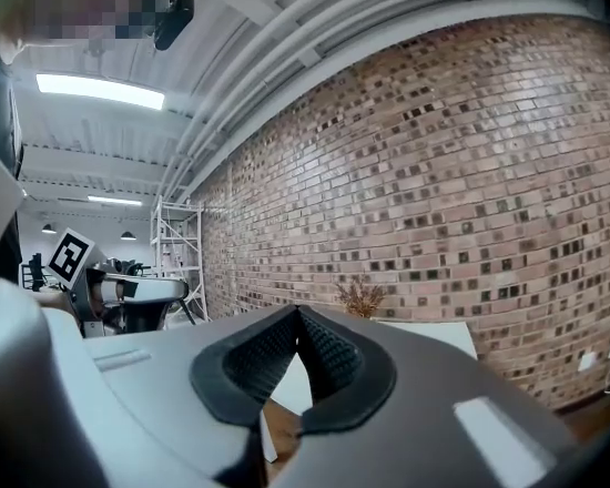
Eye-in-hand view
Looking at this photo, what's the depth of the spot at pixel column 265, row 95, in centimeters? 128.6cm
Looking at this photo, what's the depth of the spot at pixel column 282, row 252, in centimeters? 119.6cm
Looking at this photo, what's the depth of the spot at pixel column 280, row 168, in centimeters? 119.3cm
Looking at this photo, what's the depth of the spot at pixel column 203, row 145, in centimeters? 166.0cm
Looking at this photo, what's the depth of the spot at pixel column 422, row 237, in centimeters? 66.9cm
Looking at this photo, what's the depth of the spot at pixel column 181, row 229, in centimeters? 235.3cm
